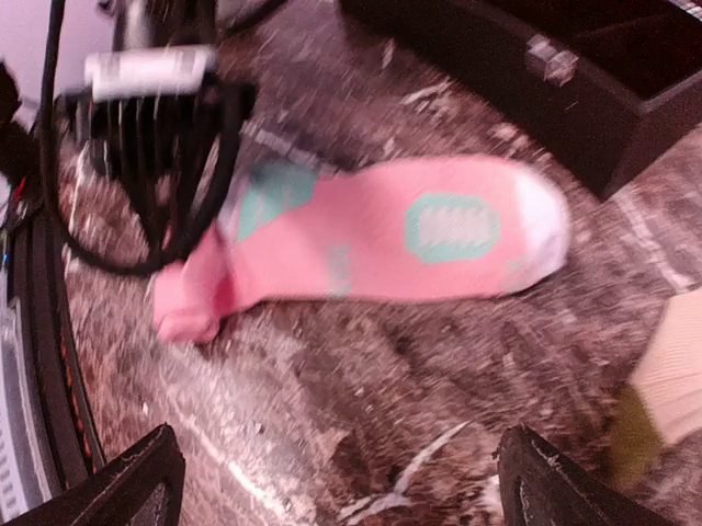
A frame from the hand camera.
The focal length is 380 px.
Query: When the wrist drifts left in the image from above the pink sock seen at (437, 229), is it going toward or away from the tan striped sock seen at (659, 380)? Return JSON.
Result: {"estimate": "away from"}
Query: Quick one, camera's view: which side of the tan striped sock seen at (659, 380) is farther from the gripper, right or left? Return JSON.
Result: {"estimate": "right"}
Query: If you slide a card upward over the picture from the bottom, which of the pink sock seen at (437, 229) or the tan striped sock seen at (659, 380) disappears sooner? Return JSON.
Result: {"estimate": "the tan striped sock"}
